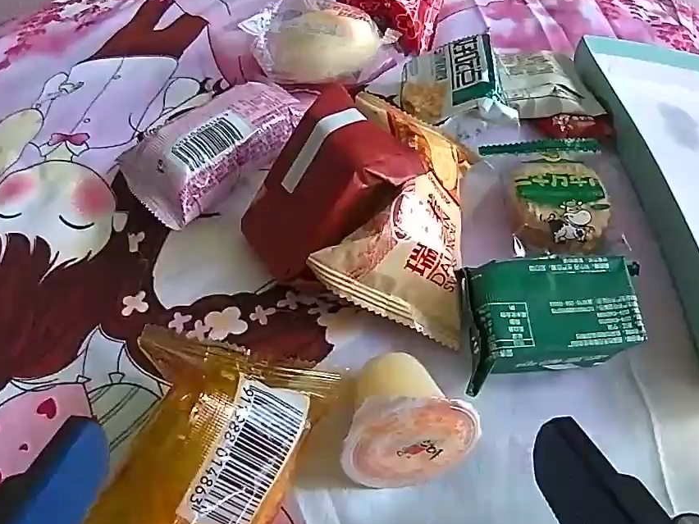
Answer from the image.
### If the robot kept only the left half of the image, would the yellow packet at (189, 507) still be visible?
yes

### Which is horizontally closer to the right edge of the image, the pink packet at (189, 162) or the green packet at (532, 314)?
the green packet

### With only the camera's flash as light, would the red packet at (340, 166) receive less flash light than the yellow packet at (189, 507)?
yes

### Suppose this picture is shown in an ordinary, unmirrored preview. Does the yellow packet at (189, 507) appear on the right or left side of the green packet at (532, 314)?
left

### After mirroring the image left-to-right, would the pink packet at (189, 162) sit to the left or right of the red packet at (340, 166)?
right

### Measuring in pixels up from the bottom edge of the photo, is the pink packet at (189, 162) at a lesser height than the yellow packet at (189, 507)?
no

